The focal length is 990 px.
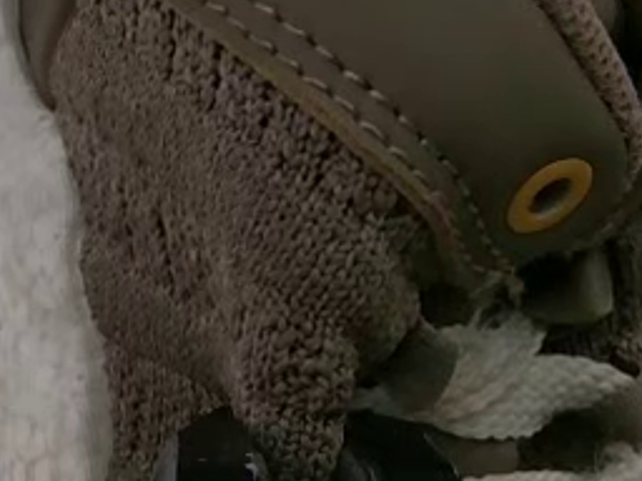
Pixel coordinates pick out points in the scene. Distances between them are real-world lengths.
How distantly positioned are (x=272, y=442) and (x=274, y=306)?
1.1 centimetres

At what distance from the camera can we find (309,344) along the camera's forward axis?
8.2 cm

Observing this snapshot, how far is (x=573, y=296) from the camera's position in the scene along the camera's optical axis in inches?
4.12

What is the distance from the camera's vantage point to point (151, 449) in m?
0.097

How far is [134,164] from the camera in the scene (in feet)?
0.321

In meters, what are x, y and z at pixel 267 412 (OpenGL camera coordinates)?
(-0.005, -0.014, -0.083)

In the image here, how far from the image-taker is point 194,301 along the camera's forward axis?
92mm

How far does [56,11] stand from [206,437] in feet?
0.172

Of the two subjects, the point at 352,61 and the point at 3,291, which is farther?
the point at 3,291

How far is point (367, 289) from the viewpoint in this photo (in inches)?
3.23

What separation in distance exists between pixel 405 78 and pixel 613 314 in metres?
0.044

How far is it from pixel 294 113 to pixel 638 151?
3.0cm

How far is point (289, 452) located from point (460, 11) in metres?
0.038

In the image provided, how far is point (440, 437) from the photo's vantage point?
0.097m

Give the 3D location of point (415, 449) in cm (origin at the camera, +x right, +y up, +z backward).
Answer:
(0.8, -1.7, -8.3)

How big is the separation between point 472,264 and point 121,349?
0.038 metres

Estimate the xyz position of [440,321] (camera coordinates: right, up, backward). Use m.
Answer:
(0.011, -0.008, -0.095)

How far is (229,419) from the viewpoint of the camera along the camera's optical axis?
0.281 feet

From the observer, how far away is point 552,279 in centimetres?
10.3
